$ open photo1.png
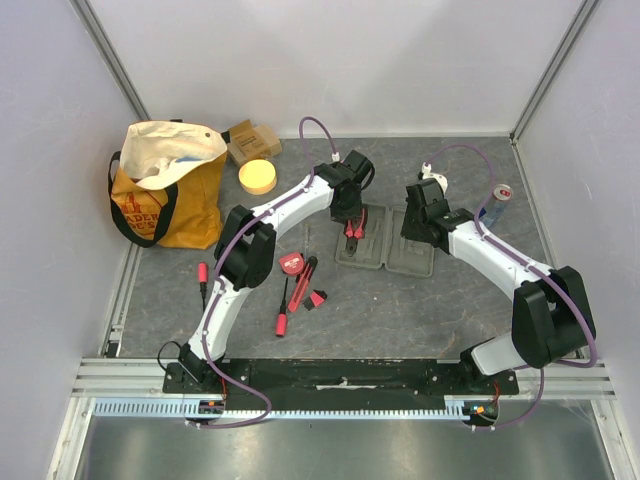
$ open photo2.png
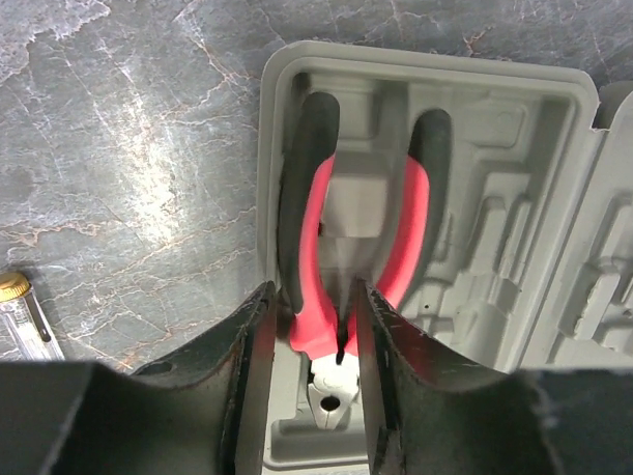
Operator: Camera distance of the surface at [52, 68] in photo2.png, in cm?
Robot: I'd estimate 13.8 cm.
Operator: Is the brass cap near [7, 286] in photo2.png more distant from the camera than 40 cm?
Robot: no
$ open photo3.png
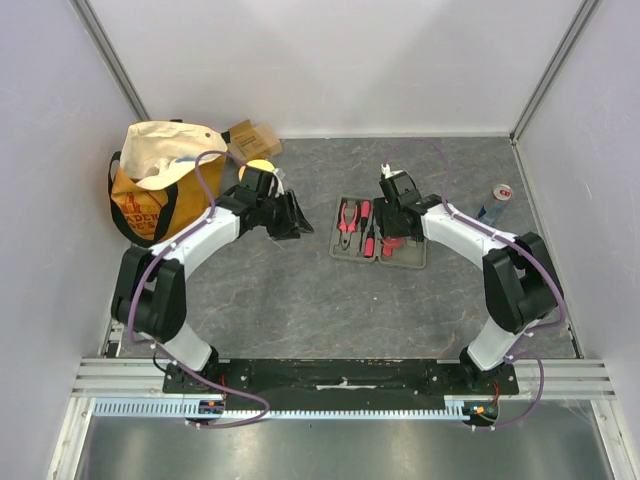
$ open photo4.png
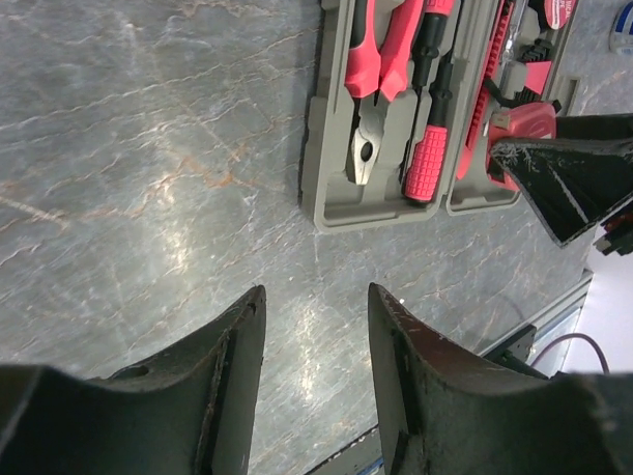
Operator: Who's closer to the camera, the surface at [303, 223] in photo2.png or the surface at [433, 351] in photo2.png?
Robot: The nearer one is the surface at [433, 351] in photo2.png.
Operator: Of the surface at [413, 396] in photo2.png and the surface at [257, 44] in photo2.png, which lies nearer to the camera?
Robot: The surface at [413, 396] in photo2.png, I think.
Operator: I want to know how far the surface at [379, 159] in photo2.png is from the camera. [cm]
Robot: It's about 15.9 cm away.
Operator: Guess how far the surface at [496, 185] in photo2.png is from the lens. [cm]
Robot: Maybe 16.6 cm.
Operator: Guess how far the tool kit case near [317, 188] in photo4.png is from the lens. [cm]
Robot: I'd estimate 23.7 cm.
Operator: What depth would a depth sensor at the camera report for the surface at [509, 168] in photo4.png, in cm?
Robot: Depth: 26.6 cm.
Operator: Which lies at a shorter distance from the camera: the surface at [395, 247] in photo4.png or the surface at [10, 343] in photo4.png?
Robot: Going with the surface at [10, 343] in photo4.png.
